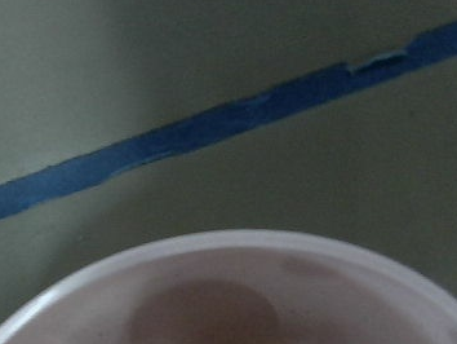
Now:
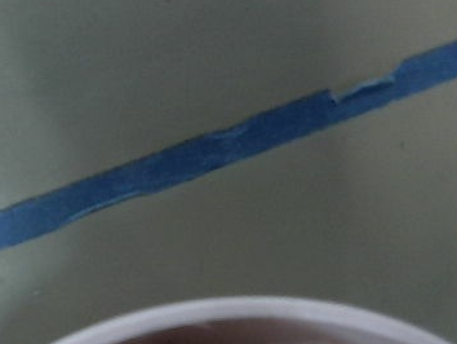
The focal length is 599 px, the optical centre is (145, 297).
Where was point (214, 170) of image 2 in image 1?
[239, 134]
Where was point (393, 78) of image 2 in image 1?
[406, 52]
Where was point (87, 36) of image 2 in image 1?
[130, 15]
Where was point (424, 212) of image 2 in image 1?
[430, 176]
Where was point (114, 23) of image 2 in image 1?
[153, 3]
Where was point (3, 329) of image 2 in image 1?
[52, 267]
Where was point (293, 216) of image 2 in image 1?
[308, 176]
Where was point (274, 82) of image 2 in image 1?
[295, 55]
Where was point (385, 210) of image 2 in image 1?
[393, 172]
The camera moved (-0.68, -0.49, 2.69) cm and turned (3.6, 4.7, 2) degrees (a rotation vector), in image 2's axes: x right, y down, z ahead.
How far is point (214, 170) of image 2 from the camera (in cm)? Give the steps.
In image 1: (239, 134)
Lens distortion: small
Without the rotation = (239, 134) rotated by (-3.6, -4.7, -2) degrees = (183, 173)
Disparity in x = 183 - 214 = -31 px
Pixels from centre = 183 - 145 = 38 px
Depth = (focal length * move right - pixels from centre * move ahead) / disparity = (599 * (-0.68) - 38 * 2.69) / (-31) = (-407.32 - 102.22) / (-31) = -509.54 / (-31) = 16.4 cm
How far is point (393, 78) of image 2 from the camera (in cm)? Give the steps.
In image 1: (406, 52)
Lens distortion: small
Without the rotation = (406, 52) rotated by (-3.6, -4.7, -2) degrees = (337, 94)
Disparity in x = 337 - 393 = -56 px
Pixels from centre = 337 - 145 = 192 px
Depth = (focal length * move right - pixels from centre * move ahead) / disparity = (599 * (-0.68) - 192 * 2.69) / (-56) = (-407.32 - 516.48) / (-56) = -923.8 / (-56) = 16.5 cm
